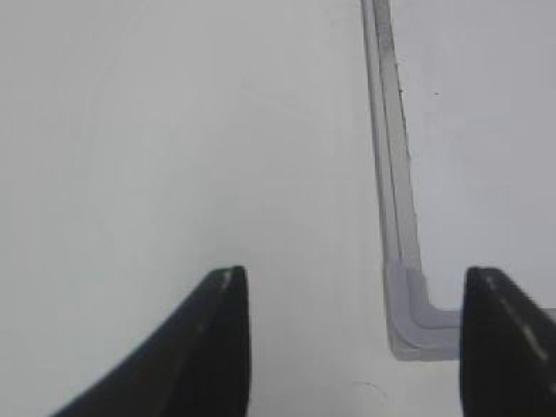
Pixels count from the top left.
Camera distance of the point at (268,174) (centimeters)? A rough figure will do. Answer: 42 centimeters
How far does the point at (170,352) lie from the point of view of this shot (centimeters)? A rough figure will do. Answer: 9 centimeters
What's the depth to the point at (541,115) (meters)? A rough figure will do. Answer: 0.41 meters
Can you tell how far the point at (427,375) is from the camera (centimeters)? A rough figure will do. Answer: 34 centimeters
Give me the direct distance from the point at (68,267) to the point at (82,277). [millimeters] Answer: 11 millimeters
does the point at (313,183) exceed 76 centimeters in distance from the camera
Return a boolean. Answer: false
